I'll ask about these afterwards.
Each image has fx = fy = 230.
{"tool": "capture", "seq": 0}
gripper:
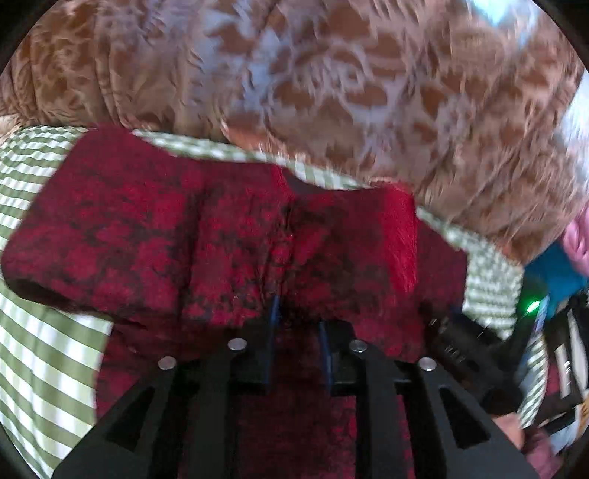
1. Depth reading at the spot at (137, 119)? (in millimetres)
about 262 mm
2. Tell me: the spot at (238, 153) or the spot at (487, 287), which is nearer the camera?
the spot at (238, 153)
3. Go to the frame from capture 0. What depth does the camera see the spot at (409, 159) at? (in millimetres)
about 344 mm
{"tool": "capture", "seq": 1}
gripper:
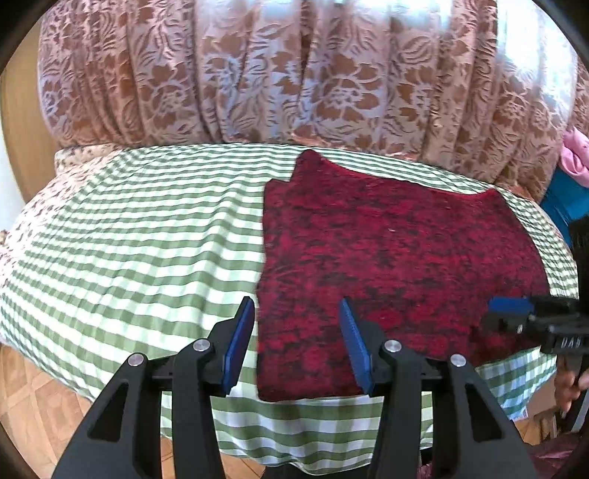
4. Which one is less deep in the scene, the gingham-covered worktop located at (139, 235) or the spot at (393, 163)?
the gingham-covered worktop located at (139, 235)
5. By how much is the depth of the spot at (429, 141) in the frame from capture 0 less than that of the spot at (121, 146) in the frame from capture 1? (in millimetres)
227 mm
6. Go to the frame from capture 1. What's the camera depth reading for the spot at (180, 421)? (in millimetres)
about 38 mm
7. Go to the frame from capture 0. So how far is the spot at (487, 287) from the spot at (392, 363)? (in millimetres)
about 502 mm
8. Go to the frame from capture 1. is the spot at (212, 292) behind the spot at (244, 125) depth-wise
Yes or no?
no
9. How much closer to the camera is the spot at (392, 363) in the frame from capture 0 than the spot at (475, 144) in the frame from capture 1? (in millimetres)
399 mm
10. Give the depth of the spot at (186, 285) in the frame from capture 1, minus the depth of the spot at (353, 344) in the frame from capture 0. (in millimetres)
130 mm
